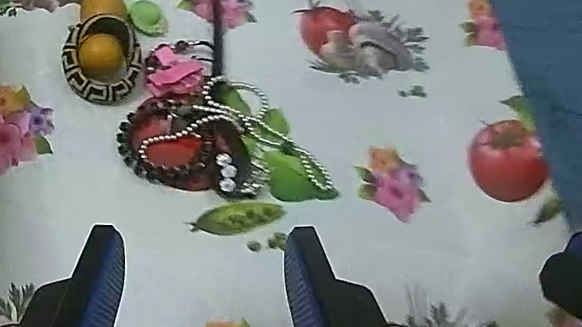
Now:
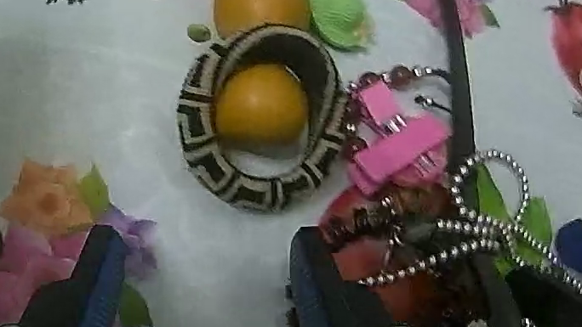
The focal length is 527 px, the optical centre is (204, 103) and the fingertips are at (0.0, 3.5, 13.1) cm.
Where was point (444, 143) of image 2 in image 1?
[200, 72]
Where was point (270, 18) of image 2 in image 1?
[103, 12]
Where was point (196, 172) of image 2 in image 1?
[71, 83]
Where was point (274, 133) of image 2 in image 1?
[107, 64]
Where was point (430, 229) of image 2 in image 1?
[190, 109]
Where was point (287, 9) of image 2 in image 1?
[113, 10]
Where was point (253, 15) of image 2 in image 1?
[96, 12]
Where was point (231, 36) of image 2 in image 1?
[84, 19]
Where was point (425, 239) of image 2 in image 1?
[187, 114]
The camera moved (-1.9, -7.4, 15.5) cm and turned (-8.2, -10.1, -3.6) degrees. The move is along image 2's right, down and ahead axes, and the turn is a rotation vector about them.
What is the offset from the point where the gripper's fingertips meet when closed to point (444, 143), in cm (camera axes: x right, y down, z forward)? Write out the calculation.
Match in image 1: (200, 72)
Lens distortion: large, but it has little effect on this depth
With the camera's turn undone = (200, 72) rotated by (8.2, 10.1, 3.6) degrees = (299, -3)
Parallax in y = -3 - 143 = -146 px
Pixels from centre = -3 - 103 = -106 px
Depth = (focal length * move down - pixels from centre * move ahead) / parallax = (527 * (-7.4) - (-106) * 15.5) / (-146) = (-3899.8 - (-1643)) / (-146) = -2256.8 / (-146) = 15.5 cm
Right of the camera ~ 7.6 cm
Down from the camera ~ 1.3 cm
From the fingertips = (right, down, depth) - fingertips = (7.6, 1.3, 15.5) - (0.0, 3.5, 13.1) = (7.6, -2.2, 2.4) cm
Between the fingers? no
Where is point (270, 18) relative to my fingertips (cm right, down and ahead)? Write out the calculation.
Match in image 1: (103, 12)
Lens distortion: small
With the camera's turn undone = (103, 12) rotated by (8.2, 10.1, 3.6) degrees = (204, -69)
Parallax in y = -69 - 18 = -87 px
Pixels from centre = -69 - 103 = -172 px
Depth = (focal length * move down - pixels from centre * move ahead) / parallax = (527 * (-7.4) - (-172) * 15.5) / (-87) = (-3899.8 - (-2666)) / (-87) = -1233.8 / (-87) = 14.2 cm
Right of the camera = (x - centre x) * depth / focal length = (270 - 204) * 14.2 / 527 = 1.8 cm
Down from the camera = (y - centre y) * depth / focal length = (18 - 103) * 14.2 / 527 = -2.3 cm
From the fingertips = (right, down, depth) - fingertips = (1.8, -2.3, 14.2) - (0.0, 3.5, 13.1) = (1.8, -5.8, 1.1) cm
Between the fingers? no
